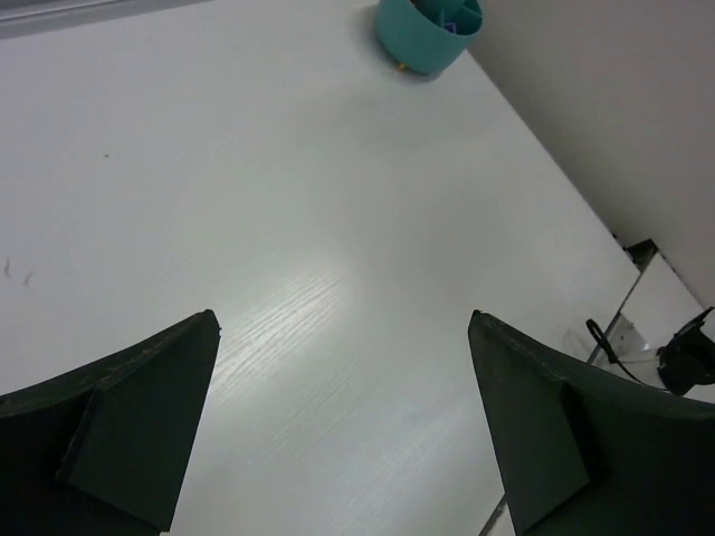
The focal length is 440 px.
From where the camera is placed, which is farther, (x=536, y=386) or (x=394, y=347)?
(x=394, y=347)

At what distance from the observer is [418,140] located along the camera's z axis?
0.636 m

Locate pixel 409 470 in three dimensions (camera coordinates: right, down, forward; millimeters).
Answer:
(50, 211, 454)

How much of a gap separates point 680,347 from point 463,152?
0.386 metres

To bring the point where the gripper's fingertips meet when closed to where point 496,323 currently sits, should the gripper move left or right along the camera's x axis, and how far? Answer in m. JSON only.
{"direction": "right", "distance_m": 0.046}

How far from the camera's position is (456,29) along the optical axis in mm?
672

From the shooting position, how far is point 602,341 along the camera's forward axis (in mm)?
610

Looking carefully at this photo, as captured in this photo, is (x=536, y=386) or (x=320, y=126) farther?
(x=320, y=126)

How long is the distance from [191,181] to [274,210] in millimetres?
91

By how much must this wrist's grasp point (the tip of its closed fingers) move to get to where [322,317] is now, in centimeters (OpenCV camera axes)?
(-3.6, 3.4, 32.2)

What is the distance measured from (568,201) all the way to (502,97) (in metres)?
0.217

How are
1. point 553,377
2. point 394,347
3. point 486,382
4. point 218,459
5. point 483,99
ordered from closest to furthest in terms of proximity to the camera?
point 553,377, point 486,382, point 218,459, point 394,347, point 483,99

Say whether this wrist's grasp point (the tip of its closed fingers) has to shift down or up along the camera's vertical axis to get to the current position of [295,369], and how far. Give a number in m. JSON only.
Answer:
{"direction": "down", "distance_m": 0.082}

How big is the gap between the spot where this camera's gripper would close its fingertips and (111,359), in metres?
0.071

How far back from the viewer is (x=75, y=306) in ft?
1.229

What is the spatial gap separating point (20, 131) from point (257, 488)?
0.395 meters

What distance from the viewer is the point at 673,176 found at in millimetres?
729

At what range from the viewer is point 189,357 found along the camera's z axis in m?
0.126

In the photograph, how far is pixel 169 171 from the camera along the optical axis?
454 mm

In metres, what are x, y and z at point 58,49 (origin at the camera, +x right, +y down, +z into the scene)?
(-0.313, -0.226, 0.448)

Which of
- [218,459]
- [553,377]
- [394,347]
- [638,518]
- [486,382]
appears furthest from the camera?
[394,347]

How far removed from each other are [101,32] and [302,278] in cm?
34.9

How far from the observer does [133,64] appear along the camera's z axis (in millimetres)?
479

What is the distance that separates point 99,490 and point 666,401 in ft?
0.338

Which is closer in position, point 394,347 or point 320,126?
point 394,347

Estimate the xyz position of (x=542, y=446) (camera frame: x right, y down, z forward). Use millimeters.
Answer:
(38, 38, 92)

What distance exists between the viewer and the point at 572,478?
0.259ft
